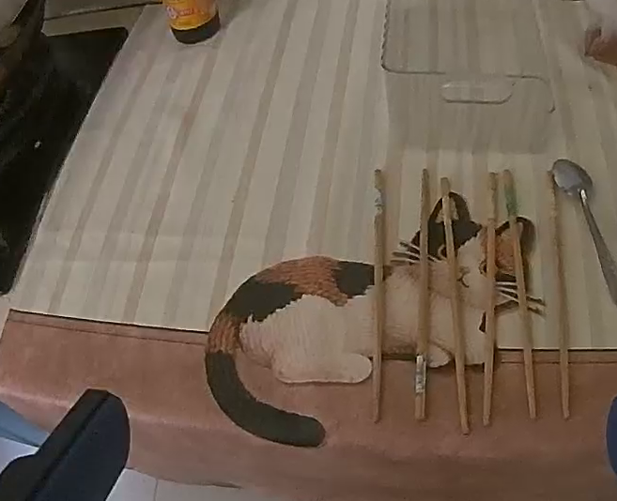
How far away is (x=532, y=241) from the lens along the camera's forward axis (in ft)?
1.557

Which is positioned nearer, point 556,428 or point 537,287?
point 556,428

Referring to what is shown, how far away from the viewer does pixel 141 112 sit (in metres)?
0.624

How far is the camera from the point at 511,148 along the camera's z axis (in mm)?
520

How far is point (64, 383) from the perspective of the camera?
468 mm

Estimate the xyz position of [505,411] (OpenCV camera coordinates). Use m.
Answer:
(0.147, 0.124, 0.405)

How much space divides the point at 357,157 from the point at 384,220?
0.252ft

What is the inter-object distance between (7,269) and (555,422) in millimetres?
526

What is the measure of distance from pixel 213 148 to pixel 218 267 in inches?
5.54

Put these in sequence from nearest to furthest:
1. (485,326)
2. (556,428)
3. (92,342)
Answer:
1. (556,428)
2. (485,326)
3. (92,342)

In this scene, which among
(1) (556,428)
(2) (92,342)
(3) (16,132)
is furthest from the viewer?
(3) (16,132)

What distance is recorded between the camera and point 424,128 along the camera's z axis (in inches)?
20.04

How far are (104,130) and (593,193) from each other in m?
0.521

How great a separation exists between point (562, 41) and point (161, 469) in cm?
65.1

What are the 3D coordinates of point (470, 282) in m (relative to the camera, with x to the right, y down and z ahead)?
(0.134, 0.028, 0.464)

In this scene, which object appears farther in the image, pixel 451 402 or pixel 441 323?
pixel 441 323

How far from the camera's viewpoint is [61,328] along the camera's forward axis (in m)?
0.495

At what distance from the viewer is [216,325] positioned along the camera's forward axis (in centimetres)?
47.8

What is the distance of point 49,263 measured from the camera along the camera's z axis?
53.4cm

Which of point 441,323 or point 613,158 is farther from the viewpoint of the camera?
point 613,158

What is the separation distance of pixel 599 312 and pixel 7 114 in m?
0.647

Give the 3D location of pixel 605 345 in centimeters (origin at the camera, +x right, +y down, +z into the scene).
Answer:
(23.7, 8.0, 41.6)

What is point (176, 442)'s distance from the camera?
0.466m
